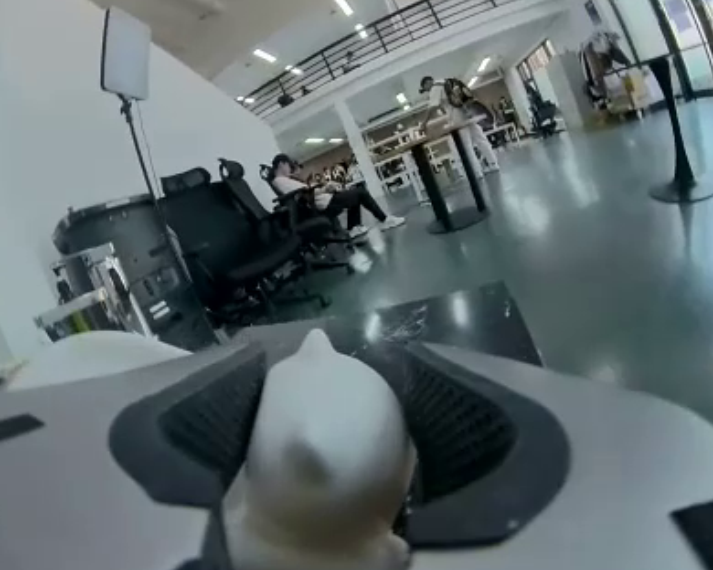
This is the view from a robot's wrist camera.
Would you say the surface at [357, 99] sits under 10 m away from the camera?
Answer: Yes
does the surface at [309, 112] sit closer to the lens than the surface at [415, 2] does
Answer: No
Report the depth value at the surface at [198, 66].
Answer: Roughly 4.9 m
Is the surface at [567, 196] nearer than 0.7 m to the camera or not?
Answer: No
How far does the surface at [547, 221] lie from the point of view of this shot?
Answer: Roughly 1.5 m
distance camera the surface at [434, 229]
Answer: Roughly 2.3 m
